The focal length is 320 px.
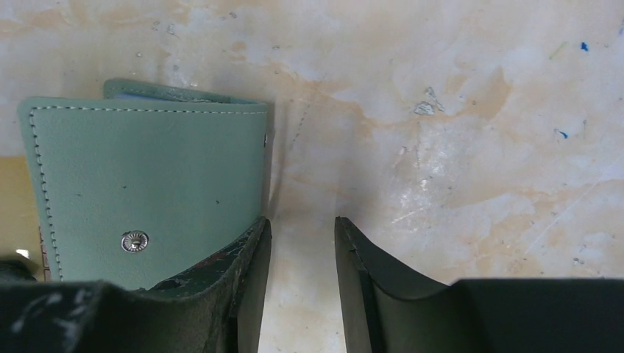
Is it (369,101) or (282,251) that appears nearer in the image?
(369,101)

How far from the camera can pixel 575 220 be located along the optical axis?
141 mm

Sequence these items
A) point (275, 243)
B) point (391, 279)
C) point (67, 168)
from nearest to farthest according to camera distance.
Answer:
point (391, 279), point (67, 168), point (275, 243)

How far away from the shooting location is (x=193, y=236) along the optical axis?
13.6 centimetres

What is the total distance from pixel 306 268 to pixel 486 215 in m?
0.09

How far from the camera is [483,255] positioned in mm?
149

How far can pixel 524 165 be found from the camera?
0.14m

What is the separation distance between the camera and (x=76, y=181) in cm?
11.4

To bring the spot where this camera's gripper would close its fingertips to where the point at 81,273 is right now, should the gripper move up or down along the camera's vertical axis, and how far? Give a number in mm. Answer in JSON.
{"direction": "down", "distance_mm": 18}

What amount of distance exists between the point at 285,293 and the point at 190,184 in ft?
0.25

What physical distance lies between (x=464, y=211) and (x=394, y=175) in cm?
3.6

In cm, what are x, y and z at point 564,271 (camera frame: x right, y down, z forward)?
(11.8, 4.3, 14.7)

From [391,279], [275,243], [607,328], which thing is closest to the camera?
[607,328]

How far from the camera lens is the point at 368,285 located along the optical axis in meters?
0.07

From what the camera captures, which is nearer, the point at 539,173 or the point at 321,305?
the point at 539,173

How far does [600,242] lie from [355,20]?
0.482 ft

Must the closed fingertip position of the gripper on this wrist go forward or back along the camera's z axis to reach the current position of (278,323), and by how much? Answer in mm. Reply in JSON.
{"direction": "forward", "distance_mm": 22}

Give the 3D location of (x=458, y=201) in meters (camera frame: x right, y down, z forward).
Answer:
(0.066, 0.011, 0.144)

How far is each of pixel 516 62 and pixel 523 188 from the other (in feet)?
0.18

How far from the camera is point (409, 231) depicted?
0.491 feet

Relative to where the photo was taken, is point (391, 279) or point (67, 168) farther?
point (67, 168)

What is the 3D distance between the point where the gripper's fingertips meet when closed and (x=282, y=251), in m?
0.02

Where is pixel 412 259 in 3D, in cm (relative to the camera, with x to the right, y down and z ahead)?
(4.8, 3.9, 15.3)

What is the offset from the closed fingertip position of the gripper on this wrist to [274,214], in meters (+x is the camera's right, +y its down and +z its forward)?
(-0.014, -0.003, 0.005)

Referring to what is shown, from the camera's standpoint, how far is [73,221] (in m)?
0.12

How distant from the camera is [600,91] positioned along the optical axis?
127 millimetres

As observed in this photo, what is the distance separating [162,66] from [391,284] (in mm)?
132
